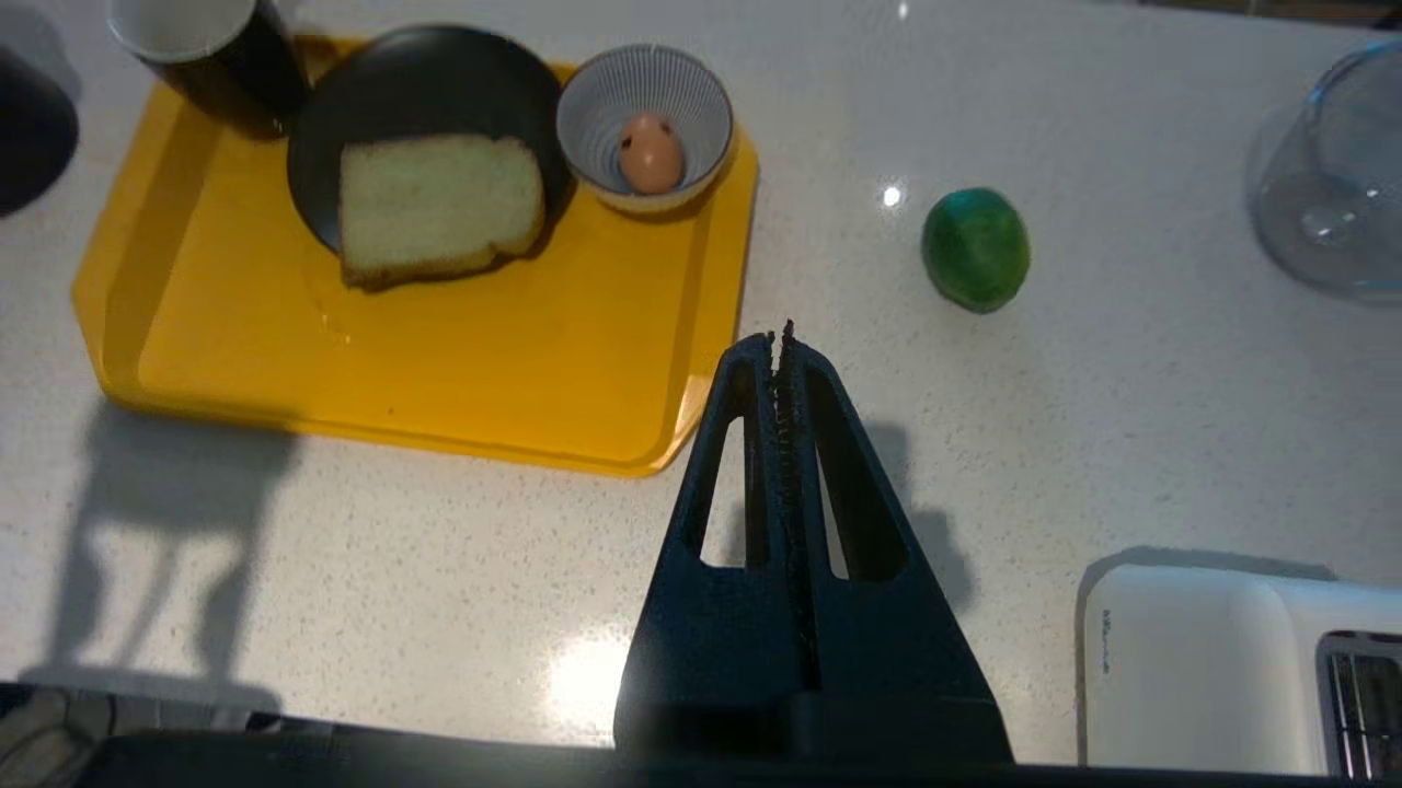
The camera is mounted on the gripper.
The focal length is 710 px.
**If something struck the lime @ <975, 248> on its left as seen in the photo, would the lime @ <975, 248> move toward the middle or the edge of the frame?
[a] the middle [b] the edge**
[b]

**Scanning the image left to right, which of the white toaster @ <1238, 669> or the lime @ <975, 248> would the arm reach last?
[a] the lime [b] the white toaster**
[b]

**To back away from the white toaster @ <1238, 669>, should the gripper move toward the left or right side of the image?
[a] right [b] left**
[b]

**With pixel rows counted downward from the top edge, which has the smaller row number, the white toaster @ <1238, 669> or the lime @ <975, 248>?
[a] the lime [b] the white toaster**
[a]

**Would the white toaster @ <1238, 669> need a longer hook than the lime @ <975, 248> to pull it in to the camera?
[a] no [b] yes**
[a]

